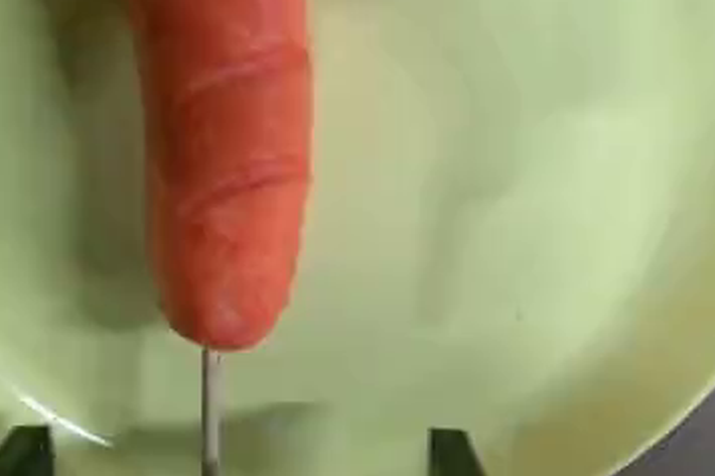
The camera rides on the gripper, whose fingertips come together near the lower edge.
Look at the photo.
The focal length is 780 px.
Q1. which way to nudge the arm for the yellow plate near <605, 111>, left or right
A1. Right.

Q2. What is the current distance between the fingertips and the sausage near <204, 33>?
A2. 3.4 inches.

